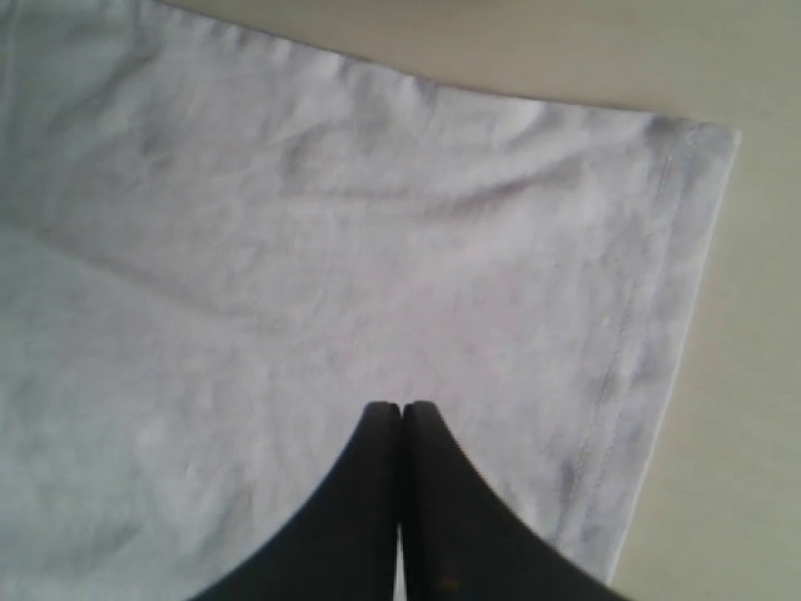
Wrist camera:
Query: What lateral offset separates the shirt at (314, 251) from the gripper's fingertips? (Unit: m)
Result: 0.029 m left.
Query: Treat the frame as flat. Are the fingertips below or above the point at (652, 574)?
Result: Above.
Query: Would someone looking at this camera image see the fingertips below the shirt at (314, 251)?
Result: Yes.
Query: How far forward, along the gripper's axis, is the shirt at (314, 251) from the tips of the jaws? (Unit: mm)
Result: 118 mm.
